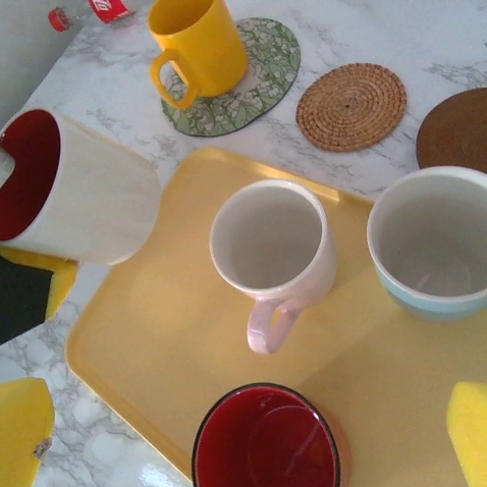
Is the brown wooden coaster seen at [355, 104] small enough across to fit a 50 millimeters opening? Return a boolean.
false
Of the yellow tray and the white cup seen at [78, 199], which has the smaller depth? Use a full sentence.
In this photo, of the yellow tray and the white cup seen at [78, 199], the one closer to the camera is the white cup.
